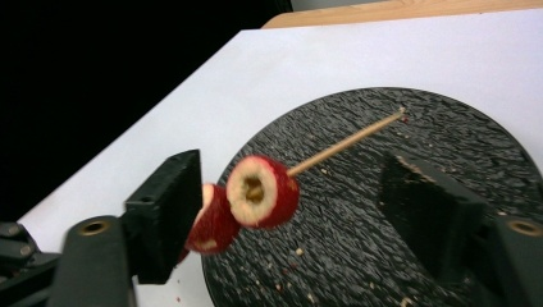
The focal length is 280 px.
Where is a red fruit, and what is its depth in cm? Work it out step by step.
Pixel: (263, 191)
Edge pixels: (263, 156), (263, 227)
Size in the image = 227 - 156 = 71 px
True size: about 2.8 cm
Depth = focal length * true size / size in the image = 280 * 2.8 / 71 = 11.0 cm
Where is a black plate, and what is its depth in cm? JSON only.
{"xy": [356, 269], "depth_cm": 15.8}
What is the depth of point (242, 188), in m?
0.11
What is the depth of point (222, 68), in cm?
49.1
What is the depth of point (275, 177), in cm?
10.6
